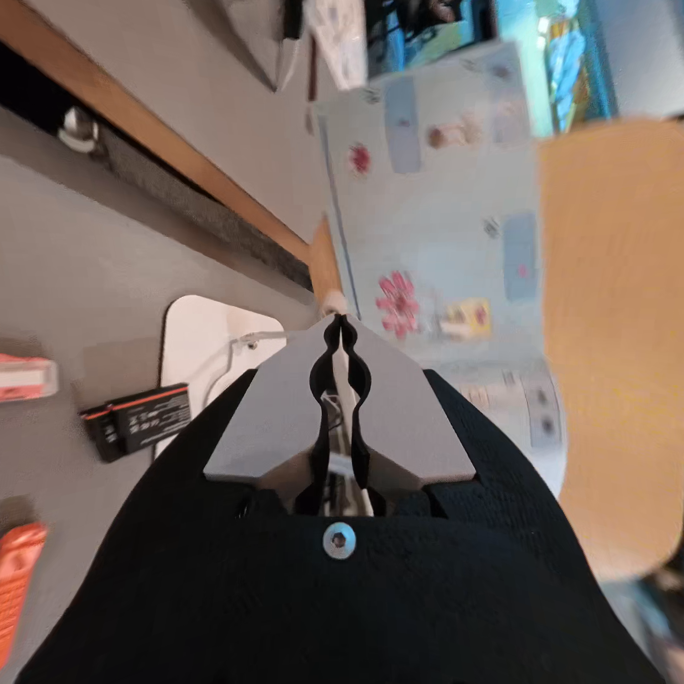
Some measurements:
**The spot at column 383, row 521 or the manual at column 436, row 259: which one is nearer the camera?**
spot at column 383, row 521

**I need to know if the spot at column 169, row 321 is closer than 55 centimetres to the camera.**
Yes.

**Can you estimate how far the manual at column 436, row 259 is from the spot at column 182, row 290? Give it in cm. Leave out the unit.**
23.2

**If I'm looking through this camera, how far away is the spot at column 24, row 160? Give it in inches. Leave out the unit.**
7.3

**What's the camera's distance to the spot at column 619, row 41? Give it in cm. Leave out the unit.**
323.7

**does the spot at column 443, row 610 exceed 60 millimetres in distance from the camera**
No.

